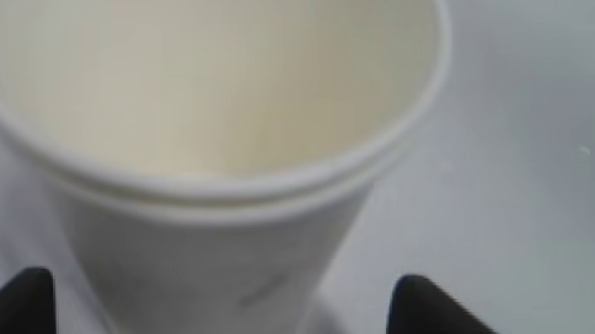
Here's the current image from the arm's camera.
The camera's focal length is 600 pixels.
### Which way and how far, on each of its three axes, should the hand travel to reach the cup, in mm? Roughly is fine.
left: 1 mm; up: 8 mm; forward: 48 mm

